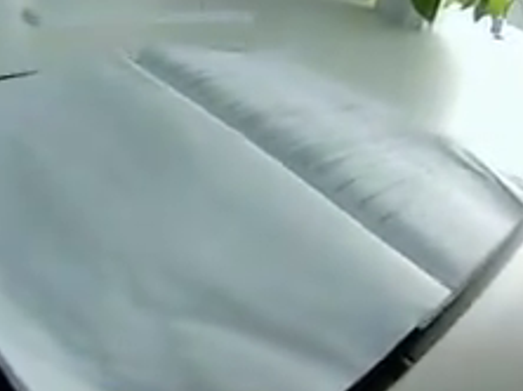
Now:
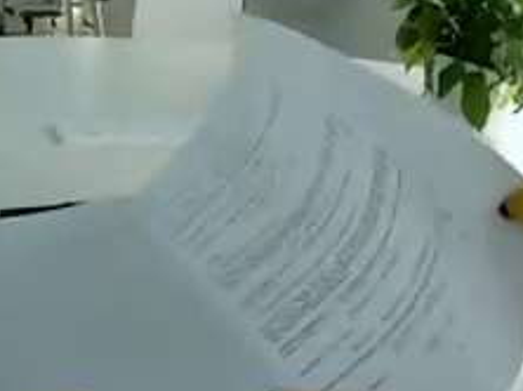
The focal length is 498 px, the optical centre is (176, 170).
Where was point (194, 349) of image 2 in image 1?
[228, 173]
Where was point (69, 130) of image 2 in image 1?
[42, 13]
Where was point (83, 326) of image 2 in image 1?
[114, 160]
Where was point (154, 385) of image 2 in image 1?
[200, 203]
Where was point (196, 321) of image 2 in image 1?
[222, 150]
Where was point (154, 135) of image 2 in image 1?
[127, 17]
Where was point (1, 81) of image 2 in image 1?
out of view
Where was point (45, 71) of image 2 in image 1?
out of view
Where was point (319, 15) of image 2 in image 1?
out of view
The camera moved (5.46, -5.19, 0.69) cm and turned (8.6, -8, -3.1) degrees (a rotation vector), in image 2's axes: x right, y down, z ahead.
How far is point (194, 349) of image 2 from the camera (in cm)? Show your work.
In image 1: (228, 173)
Lens distortion: too large to triangulate
Estimated depth ≈ 25.4 cm
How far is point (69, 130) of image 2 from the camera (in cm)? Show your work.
In image 1: (42, 13)
Lens distortion: too large to triangulate
Estimated depth ≈ 55.0 cm
